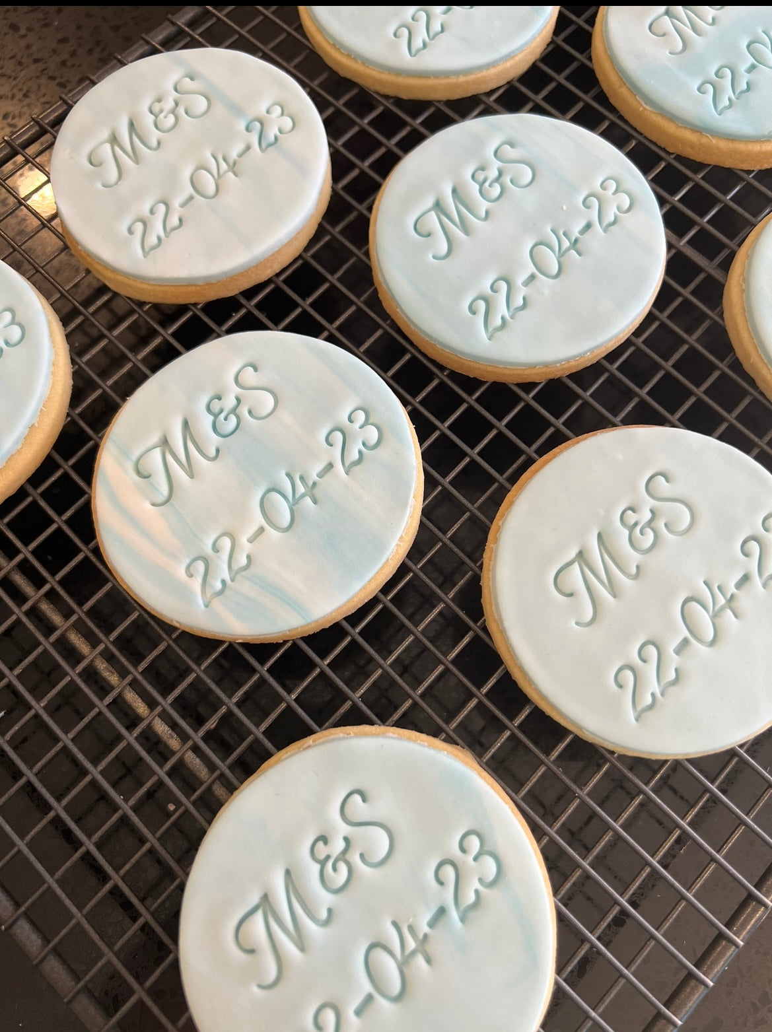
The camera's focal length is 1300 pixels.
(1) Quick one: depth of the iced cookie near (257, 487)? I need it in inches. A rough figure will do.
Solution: About 10 inches
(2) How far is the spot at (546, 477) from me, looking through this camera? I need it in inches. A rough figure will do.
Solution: About 10 inches
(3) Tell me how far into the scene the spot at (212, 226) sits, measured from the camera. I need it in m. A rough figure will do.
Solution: About 0.27 meters
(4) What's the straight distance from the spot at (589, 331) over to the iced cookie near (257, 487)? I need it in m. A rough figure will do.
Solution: About 0.07 meters
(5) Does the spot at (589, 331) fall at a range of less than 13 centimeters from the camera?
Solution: No
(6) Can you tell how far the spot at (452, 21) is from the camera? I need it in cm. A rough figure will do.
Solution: About 28 centimeters
